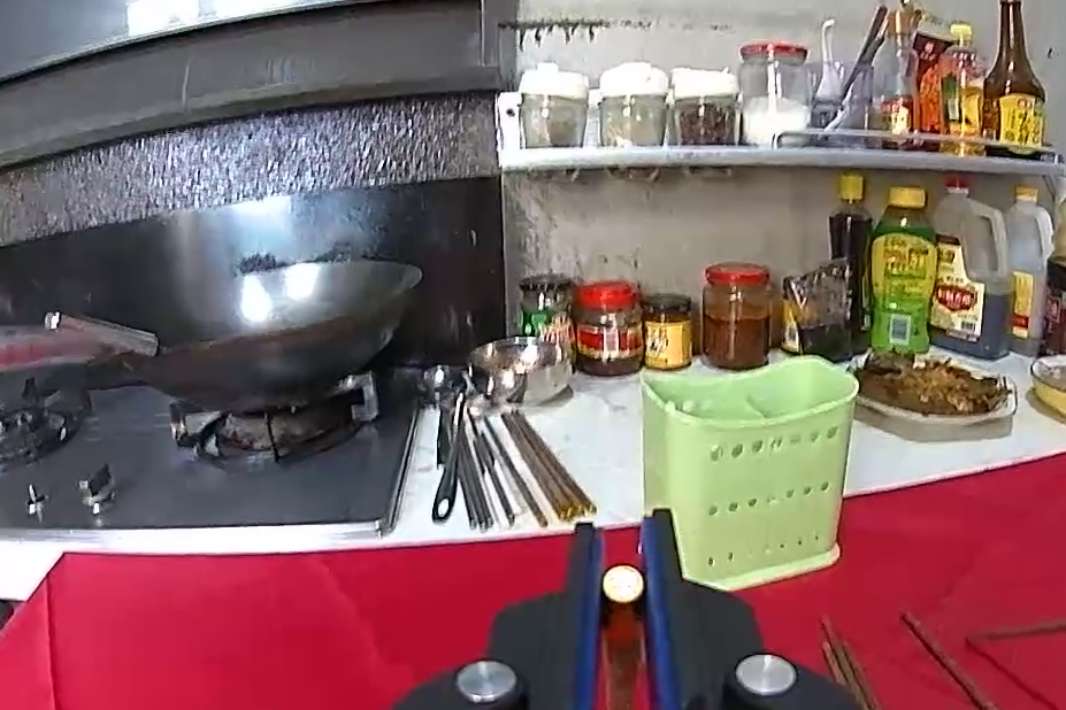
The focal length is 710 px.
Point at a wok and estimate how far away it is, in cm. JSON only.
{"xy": [282, 333], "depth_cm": 55.9}
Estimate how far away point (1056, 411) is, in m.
0.74
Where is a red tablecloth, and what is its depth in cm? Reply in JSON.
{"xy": [178, 654], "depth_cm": 38.1}
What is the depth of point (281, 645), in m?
0.41
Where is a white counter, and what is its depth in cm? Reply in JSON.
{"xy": [615, 448], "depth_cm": 71.2}
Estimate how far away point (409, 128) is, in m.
0.84
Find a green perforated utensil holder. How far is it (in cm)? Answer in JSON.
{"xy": [749, 470], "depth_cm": 44.7}
